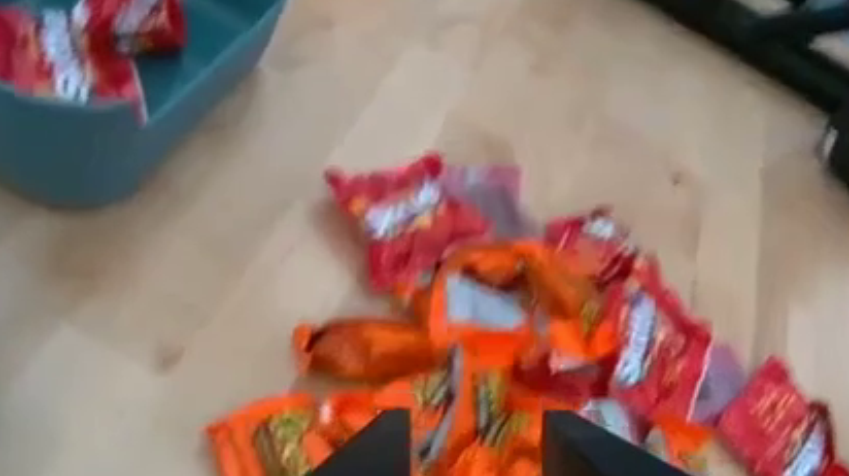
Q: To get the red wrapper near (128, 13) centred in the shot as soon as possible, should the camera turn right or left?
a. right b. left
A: b. left
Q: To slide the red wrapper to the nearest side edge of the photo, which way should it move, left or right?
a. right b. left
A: b. left
